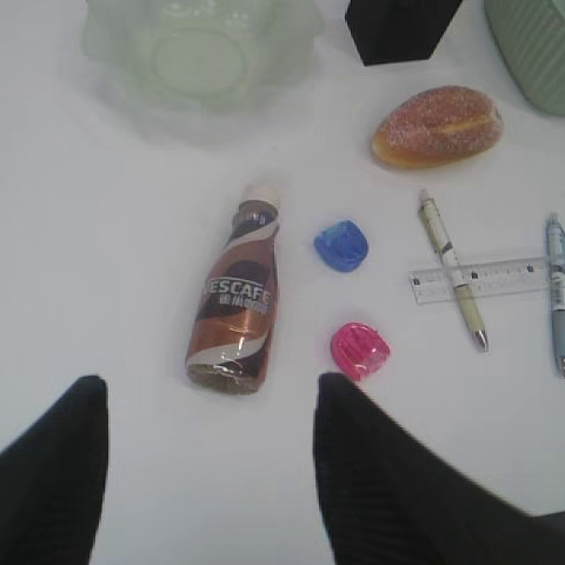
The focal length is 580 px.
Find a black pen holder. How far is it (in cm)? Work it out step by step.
Pixel: (391, 30)
Edges: (351, 32), (443, 32)
Size in pixels = 443 - 351 = 92 px
Actual size: about 8.7 cm
Depth = focal length * actual size / size in pixels = 580 * 8.7 / 92 = 54.8 cm
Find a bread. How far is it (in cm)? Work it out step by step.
Pixel: (449, 124)
Edges: (424, 92), (445, 163)
Size in pixels = sqrt((445 - 424)^2 + (163 - 92)^2) = 74 px
Actual size: about 6.3 cm
Depth = focal length * actual size / size in pixels = 580 * 6.3 / 74 = 49.4 cm
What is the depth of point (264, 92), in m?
0.55
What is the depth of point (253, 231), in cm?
44.0
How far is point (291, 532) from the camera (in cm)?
39.3
